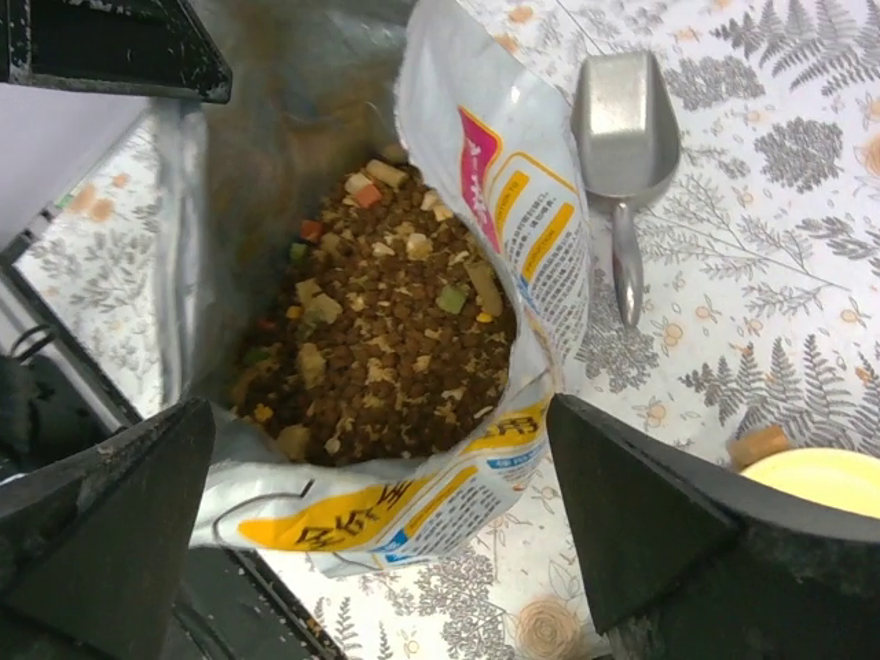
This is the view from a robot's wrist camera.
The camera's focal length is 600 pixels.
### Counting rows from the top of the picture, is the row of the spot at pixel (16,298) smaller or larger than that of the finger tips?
Smaller

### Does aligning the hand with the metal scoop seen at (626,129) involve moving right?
Yep

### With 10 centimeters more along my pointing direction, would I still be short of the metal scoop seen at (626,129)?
Yep

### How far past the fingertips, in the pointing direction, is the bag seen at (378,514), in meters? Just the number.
0.008

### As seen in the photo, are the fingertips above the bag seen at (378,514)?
Yep

